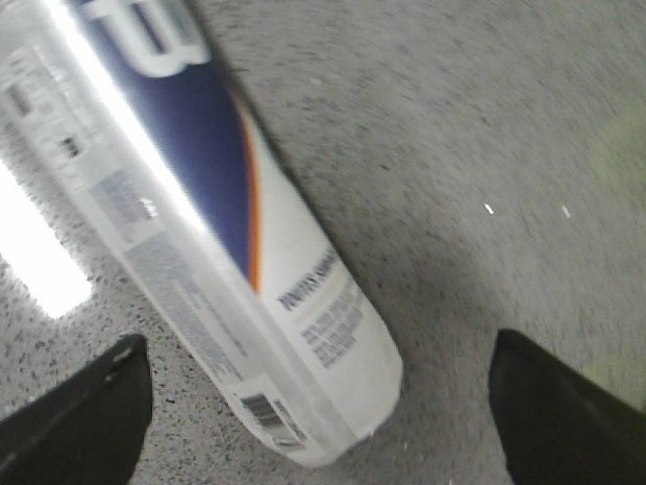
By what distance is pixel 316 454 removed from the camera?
206 mm

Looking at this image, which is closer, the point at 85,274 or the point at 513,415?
the point at 513,415

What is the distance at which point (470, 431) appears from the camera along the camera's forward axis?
30.1 centimetres

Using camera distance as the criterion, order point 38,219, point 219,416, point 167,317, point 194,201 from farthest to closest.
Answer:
1. point 219,416
2. point 38,219
3. point 167,317
4. point 194,201

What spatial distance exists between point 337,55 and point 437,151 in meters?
0.075

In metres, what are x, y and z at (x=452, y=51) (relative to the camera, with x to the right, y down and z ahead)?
(0.071, -0.105, 0.281)

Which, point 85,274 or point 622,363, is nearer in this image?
point 85,274

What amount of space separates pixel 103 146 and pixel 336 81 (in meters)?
0.131

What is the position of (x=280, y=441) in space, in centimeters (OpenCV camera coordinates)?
(-1.7, 7.9, 20.6)

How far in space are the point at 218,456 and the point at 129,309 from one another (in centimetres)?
8.6

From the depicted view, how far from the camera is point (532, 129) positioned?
0.300 meters

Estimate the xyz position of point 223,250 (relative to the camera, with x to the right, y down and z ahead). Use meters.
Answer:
(-0.035, 0.003, 0.182)

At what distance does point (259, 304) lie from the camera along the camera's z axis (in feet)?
0.615

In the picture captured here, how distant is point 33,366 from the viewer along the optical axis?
0.230 meters

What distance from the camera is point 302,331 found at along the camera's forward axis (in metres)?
0.193

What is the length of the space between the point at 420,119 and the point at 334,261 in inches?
4.55

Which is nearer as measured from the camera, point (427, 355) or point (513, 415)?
point (513, 415)

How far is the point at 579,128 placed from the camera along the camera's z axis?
0.310m

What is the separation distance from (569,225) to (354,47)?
0.550 ft

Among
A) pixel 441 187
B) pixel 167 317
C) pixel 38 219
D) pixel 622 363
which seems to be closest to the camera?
pixel 167 317

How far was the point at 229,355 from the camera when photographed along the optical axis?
194 millimetres

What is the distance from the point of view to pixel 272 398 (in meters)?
0.198
